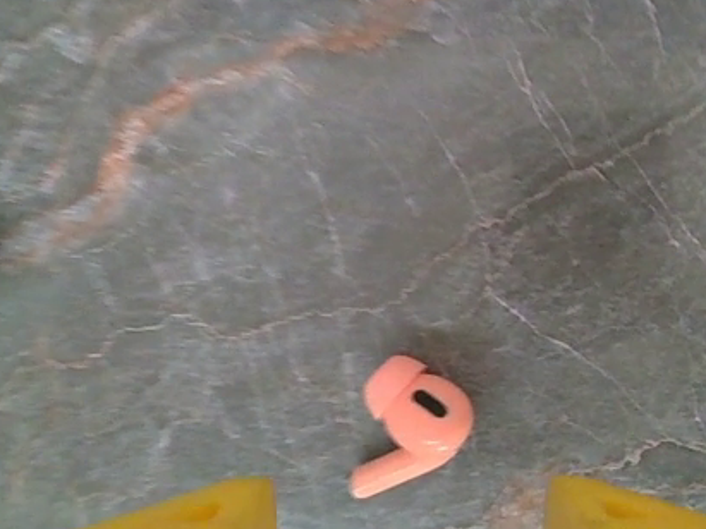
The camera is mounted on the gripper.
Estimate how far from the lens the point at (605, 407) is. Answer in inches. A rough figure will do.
5 inches.

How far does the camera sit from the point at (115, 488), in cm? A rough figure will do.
16 centimetres.

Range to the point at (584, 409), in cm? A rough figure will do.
12 centimetres.

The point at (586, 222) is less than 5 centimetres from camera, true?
No.

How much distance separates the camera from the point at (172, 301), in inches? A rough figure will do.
6 inches.

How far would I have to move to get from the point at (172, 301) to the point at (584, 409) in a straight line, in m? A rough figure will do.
0.09 metres.

